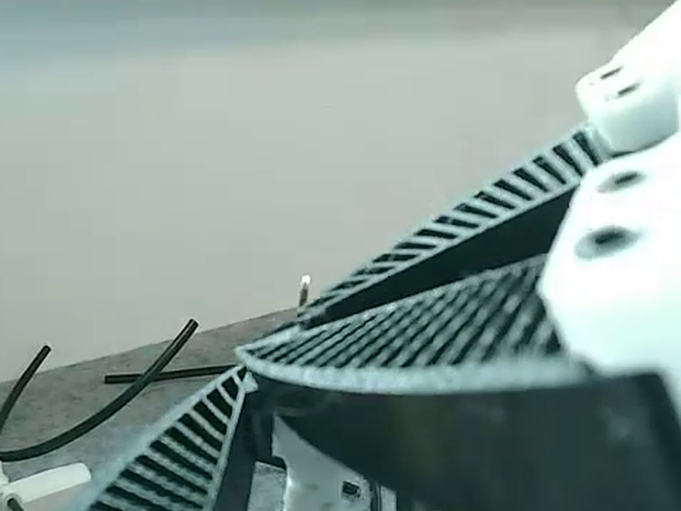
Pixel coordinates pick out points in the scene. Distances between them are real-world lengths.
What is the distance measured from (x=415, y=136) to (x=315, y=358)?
0.46 m

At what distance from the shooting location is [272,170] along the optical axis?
479mm

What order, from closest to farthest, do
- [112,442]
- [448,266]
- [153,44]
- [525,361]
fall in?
[525,361] → [448,266] → [112,442] → [153,44]

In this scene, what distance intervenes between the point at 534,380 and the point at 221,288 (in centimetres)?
43.3

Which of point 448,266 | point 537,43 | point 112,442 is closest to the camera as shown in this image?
point 448,266

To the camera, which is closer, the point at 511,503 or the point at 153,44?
the point at 511,503

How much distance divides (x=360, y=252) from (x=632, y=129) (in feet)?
1.46

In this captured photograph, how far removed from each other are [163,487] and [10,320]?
374 millimetres

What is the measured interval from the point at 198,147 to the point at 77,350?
16.4cm

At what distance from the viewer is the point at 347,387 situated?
8.2 centimetres

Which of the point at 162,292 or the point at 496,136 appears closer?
the point at 162,292

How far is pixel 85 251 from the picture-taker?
0.42m

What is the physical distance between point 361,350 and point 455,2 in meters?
0.48

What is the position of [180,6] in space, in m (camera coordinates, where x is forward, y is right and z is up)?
(0.416, -0.103, 0.160)

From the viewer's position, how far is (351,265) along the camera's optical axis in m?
0.54

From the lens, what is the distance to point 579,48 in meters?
0.59

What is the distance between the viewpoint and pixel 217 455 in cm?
9.8

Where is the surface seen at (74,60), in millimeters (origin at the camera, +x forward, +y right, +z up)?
(394, -164, 120)

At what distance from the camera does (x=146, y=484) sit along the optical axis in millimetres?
89

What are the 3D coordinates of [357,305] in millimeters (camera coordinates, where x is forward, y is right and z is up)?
(107, 3, -8)

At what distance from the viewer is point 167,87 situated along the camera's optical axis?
426 millimetres

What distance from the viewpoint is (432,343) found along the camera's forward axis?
0.08 metres

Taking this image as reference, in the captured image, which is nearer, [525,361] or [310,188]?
[525,361]
